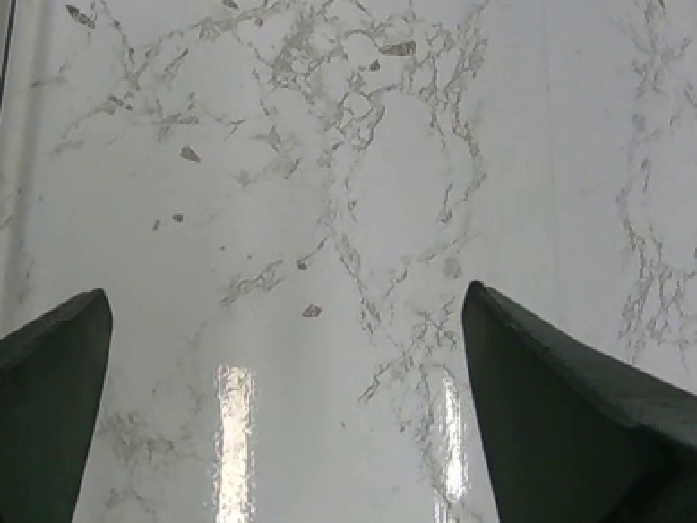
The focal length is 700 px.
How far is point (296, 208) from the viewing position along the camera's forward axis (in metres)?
0.377

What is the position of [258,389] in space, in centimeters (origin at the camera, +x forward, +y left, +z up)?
(35.8, 4.6, -6.5)

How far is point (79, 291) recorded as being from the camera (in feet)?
1.060

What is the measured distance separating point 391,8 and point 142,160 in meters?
0.182

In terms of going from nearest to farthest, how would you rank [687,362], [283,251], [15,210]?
1. [15,210]
2. [283,251]
3. [687,362]

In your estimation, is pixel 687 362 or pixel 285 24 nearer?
pixel 285 24

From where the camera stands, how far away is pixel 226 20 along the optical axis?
0.371 m

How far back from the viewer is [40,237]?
31.7 centimetres

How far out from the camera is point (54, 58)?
0.328 m

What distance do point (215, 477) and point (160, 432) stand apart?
36 mm

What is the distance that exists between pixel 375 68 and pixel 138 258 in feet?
0.585

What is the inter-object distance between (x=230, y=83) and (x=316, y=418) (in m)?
0.183

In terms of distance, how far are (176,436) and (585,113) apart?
33.5cm

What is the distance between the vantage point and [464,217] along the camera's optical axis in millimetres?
426

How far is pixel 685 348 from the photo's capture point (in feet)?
1.625

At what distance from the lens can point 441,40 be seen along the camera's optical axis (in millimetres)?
433

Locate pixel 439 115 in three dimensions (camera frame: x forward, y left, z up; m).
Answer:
(0.426, -0.055, 0.089)

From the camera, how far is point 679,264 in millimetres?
502

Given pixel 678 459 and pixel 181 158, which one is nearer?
pixel 678 459

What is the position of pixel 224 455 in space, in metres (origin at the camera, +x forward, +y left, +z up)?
(0.347, 0.061, -0.095)

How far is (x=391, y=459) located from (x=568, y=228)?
0.620ft

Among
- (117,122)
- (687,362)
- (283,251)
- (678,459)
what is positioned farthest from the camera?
(687,362)

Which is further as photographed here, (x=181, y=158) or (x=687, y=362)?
(x=687, y=362)
